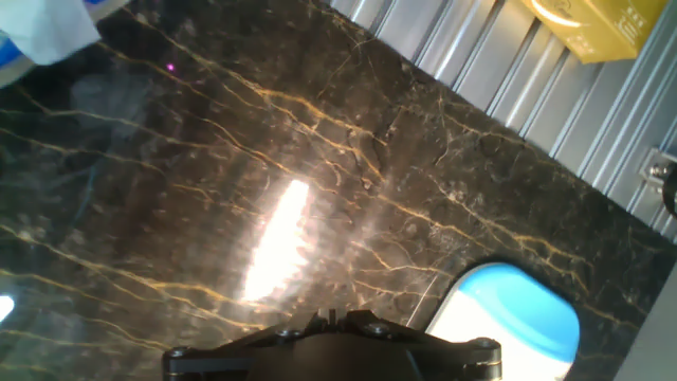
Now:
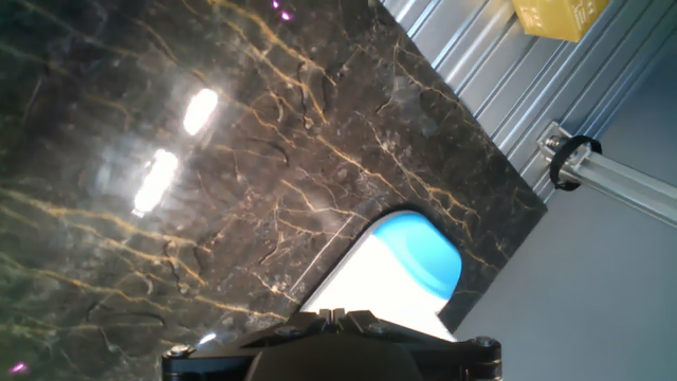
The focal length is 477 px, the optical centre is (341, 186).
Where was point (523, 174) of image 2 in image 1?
[633, 211]
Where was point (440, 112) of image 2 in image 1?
[507, 156]
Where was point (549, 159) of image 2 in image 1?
[660, 190]
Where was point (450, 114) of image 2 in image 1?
[519, 156]
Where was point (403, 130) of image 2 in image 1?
[469, 179]
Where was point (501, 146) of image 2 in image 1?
[595, 183]
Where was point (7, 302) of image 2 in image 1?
[125, 371]
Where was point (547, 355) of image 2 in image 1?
out of view
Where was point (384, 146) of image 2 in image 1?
[451, 197]
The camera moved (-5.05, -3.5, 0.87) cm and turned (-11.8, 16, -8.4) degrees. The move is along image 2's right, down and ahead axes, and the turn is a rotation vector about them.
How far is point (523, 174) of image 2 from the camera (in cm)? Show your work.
Match in image 1: (633, 211)
Lens distortion: small
With the camera's turn undone = (633, 211) rotated by (11.8, -16, 8.4) degrees = (475, 143)
Shift in x = 475 - 523 = -48 px
Pixels from centre = 475 - 341 = 134 px
Depth = (focal length × move right - pixels from centre × move ahead) / shift = (477 × (-5.05) - 134 × 0.87) / (-48) = (-2408.85 - 116.58) / (-48) = -2525.43 / (-48) = 52.6 cm
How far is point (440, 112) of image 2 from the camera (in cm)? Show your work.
Match in image 1: (507, 156)
Lens distortion: small
With the camera's turn undone = (507, 156) rotated by (11.8, -16, 8.4) degrees = (380, 74)
Shift in x = 380 - 440 = -60 px
Pixels from centre = 380 - 341 = 39 px
Depth = (focal length × move right - pixels from centre × move ahead) / shift = (477 × (-5.05) - 39 × 0.87) / (-60) = (-2408.85 - 33.93) / (-60) = -2442.78 / (-60) = 40.7 cm
